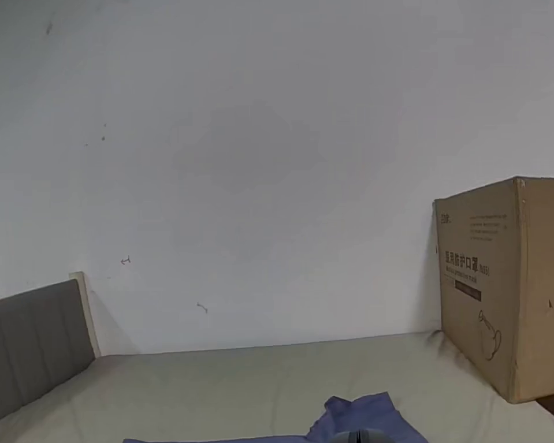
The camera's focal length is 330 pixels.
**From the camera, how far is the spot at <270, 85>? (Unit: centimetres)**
~122.2 cm.

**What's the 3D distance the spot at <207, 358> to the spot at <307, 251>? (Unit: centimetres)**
~52.8 cm.

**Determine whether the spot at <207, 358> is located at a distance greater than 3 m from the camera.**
Nope.

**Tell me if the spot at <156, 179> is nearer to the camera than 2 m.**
Yep.

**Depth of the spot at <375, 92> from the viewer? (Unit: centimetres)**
~114.7 cm.

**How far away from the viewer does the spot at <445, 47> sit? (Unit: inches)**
~43.2 in.

